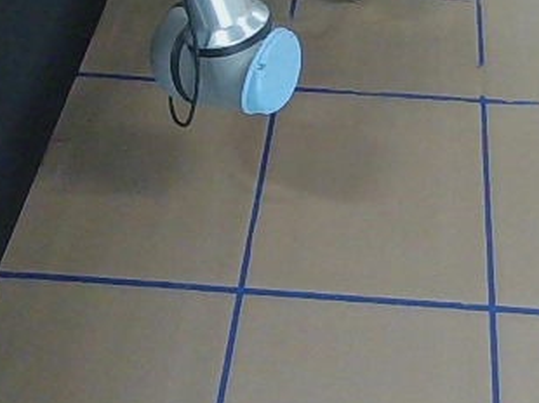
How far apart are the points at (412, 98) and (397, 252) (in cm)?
31.6
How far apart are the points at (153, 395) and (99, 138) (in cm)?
48.0
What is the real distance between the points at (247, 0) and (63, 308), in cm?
59.1
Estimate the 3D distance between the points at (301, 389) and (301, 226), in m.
0.260
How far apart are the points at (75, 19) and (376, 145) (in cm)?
77.7
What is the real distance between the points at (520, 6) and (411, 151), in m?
0.452
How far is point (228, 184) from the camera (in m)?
1.129
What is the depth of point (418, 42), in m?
1.318
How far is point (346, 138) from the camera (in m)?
1.184
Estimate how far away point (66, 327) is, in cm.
98.7
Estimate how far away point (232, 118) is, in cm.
121.0
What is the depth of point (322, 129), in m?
1.195
